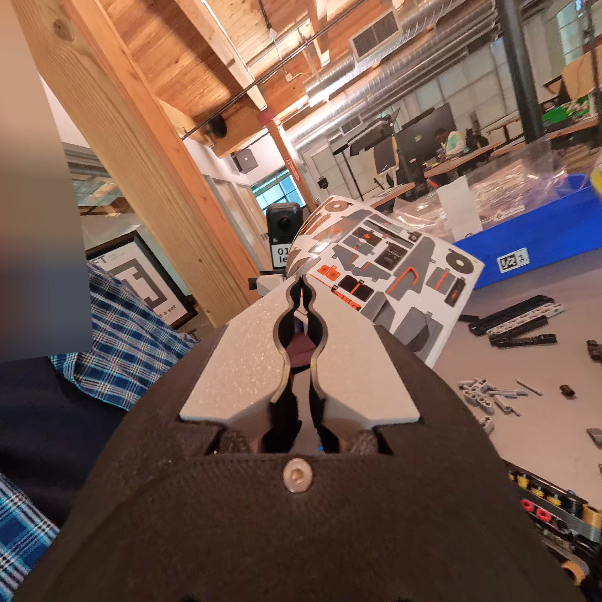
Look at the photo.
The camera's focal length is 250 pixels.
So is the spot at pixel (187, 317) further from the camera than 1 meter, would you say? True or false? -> false
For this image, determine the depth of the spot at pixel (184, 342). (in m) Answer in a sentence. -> The range from the camera to the spot at pixel (184, 342) is 0.41 meters.
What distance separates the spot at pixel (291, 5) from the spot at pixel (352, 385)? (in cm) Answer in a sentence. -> The distance separating the spot at pixel (291, 5) and the spot at pixel (352, 385) is roughly 505 centimeters.
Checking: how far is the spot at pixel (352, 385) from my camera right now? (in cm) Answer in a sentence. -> Relative to the camera, the spot at pixel (352, 385) sits at a depth of 7 centimeters.
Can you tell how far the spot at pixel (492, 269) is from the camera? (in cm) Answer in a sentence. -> The range from the camera to the spot at pixel (492, 269) is 43 centimeters.
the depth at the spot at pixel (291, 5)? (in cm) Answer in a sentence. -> The camera sees the spot at pixel (291, 5) at a depth of 330 centimeters.
